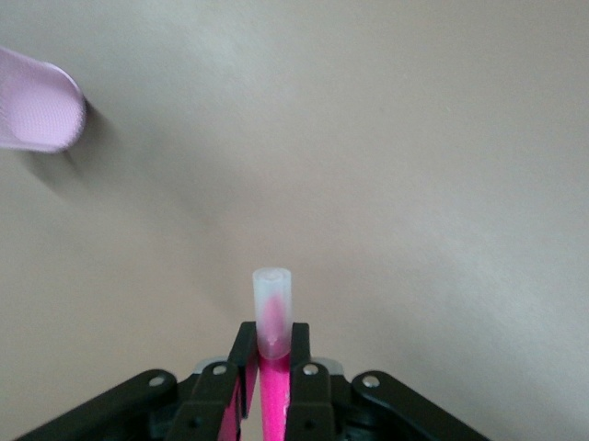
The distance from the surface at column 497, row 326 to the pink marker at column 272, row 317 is 0.292 m.
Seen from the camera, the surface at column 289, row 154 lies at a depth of 0.329 m.
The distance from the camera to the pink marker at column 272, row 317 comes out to 0.133 m.
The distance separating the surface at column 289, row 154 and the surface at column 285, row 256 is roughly 0.097 m.
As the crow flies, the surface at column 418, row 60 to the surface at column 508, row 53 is 0.075 m.
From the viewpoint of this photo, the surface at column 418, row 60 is 0.307 m away.
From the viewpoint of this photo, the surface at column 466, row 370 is 0.346 m away.
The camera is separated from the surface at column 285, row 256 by 0.344 m.
